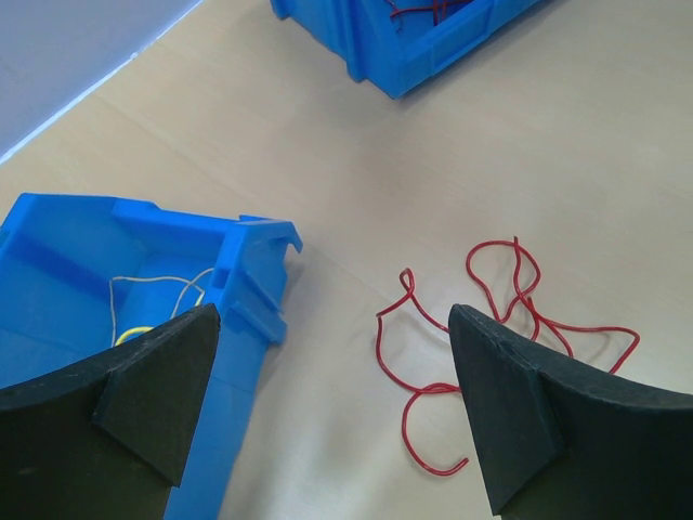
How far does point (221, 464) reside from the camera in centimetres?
25.8

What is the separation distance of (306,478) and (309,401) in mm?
48

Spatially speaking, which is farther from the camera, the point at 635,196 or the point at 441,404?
the point at 635,196

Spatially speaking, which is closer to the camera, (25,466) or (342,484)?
(25,466)

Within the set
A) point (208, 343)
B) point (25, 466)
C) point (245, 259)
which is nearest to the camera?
point (25, 466)

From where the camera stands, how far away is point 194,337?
12.8 centimetres

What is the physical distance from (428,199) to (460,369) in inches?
8.87

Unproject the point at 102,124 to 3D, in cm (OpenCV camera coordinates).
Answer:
(-25.4, -14.6, 43.1)

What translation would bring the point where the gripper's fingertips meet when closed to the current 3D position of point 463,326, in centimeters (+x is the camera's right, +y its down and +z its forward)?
(4.2, 0.3, -1.4)

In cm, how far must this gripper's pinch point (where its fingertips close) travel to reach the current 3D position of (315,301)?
17.3

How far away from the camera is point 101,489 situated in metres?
0.081

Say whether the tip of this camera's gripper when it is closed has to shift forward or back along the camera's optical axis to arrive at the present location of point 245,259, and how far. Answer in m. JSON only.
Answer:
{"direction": "forward", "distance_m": 0.078}

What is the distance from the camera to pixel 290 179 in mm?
371

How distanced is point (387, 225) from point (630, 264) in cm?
17.9

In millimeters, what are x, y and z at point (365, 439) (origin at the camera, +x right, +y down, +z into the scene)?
(10, 113, 276)

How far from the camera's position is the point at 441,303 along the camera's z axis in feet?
1.009

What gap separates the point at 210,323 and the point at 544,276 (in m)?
0.249

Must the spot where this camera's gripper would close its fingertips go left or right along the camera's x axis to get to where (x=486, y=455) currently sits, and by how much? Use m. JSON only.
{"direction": "right", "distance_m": 0.043}

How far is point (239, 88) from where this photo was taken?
42.7cm

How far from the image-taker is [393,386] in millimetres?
288

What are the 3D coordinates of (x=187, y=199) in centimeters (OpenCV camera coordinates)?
(-14.4, -5.9, 37.6)

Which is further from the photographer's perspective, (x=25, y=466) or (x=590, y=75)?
(x=590, y=75)

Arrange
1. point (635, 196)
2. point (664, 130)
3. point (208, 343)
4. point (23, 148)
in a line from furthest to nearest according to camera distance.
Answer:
point (23, 148)
point (664, 130)
point (635, 196)
point (208, 343)

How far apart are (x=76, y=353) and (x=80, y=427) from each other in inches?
10.60

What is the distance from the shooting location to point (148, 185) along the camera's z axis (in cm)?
39.0

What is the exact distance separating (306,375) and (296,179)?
0.170m

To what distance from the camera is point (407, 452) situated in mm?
269
